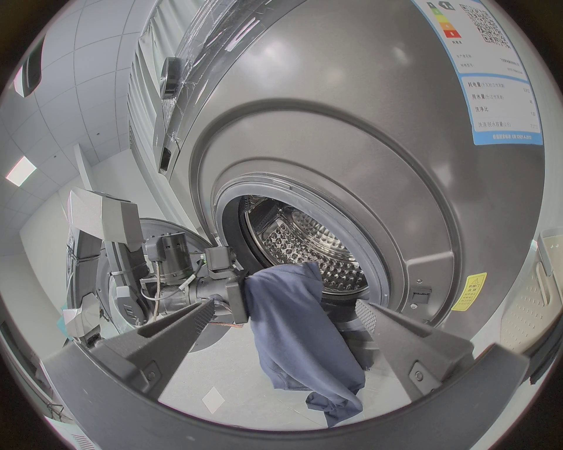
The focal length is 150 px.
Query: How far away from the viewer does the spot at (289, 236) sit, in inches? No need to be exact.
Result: 23in
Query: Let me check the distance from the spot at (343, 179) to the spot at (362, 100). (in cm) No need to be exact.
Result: 6cm
